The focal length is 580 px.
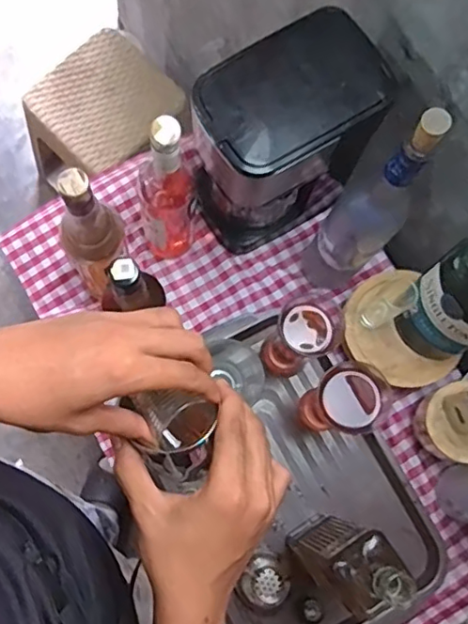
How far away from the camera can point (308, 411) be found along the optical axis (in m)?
0.802

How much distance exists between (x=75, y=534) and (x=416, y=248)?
591 millimetres

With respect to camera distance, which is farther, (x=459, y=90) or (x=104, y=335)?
(x=459, y=90)

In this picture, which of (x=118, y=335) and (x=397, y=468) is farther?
(x=397, y=468)

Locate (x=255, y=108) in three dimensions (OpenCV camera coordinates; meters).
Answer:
(0.020, -0.214, 0.639)

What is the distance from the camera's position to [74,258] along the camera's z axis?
2.131 feet

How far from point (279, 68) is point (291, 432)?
0.460 m

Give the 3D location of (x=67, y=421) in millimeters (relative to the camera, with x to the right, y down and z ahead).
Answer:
(-106, 69, 356)

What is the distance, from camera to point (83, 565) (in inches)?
16.67

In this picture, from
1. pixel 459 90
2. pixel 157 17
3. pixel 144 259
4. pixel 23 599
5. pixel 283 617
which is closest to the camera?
pixel 23 599

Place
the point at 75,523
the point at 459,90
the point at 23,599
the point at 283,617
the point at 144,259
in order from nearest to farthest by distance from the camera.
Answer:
the point at 23,599
the point at 75,523
the point at 459,90
the point at 283,617
the point at 144,259

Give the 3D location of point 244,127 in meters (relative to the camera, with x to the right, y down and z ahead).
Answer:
(0.009, -0.191, 0.626)

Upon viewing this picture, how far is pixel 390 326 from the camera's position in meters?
0.799

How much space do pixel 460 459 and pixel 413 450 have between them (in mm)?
71

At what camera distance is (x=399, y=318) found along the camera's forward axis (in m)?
0.788

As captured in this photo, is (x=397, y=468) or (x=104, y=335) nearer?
(x=104, y=335)

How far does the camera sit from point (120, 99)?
1.336 meters

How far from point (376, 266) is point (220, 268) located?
0.221m

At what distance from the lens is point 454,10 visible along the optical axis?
23.90 inches

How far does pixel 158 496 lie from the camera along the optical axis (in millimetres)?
396

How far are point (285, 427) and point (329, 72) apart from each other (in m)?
0.445

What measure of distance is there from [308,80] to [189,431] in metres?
0.405

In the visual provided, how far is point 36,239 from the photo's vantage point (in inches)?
33.32
